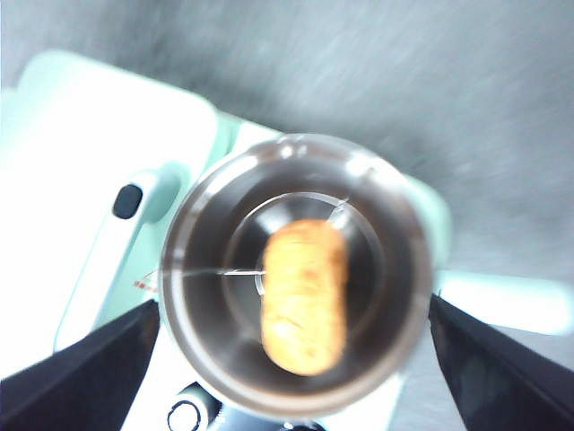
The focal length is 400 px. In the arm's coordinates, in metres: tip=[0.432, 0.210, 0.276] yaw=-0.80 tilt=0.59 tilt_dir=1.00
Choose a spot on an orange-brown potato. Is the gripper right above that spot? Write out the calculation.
Orange-brown potato: pixel (304, 294)
Spot straight below the gripper: (320, 305)
Error right in the picture: about -0.008 m
Error up in the picture: about 0.005 m
Picture right, in the arm's axes = (cos(yaw), sin(yaw)) = (cos(-0.80), sin(-0.80)) = (0.697, -0.717)
Picture up, in the arm's axes = (-sin(yaw), cos(yaw)) = (0.717, 0.697)
Move = error right * picture right + error up * picture up = -0.008 * (0.697, -0.717) + 0.005 * (0.717, 0.697) = (-0.002, 0.009) m
Target = tip + move = (0.432, 0.210) + (-0.002, 0.009) = (0.430, 0.219) m
Distance to move = sqrt((-0.002)^2 + 0.009^2) = 0.009 m
Lined up (within 0.02 m)? 0.009 < 0.02, so yes
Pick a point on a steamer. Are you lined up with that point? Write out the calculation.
Steamer: pixel (296, 270)
Spot straight below the gripper: (320, 305)
Error right in the picture: about -0.012 m
Error up in the picture: about 0.018 m
Picture right, in the arm's axes = (cos(yaw), sin(yaw)) = (cos(-0.80), sin(-0.80)) = (0.697, -0.717)
Picture up, in the arm's axes = (-sin(yaw), cos(yaw)) = (0.717, 0.697)
Move = error right * picture right + error up * picture up = -0.012 * (0.697, -0.717) + 0.018 * (0.717, 0.697) = (0.005, 0.021) m
Target = tip + move = (0.432, 0.210) + (0.005, 0.021) = (0.437, 0.231) m
Distance to move = sqrt(0.005^2 + 0.021^2) = 0.022 m
Lined up (within 0.02 m)? 0.022 >= 0.02, so no
